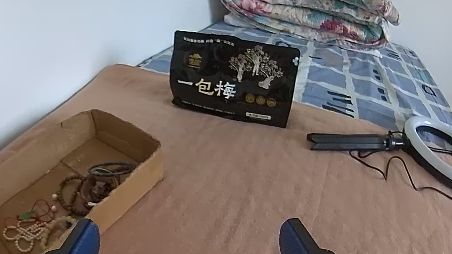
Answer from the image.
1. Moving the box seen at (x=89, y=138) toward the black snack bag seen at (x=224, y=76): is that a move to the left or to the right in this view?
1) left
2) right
2
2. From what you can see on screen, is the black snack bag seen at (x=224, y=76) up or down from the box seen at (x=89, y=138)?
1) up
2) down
1
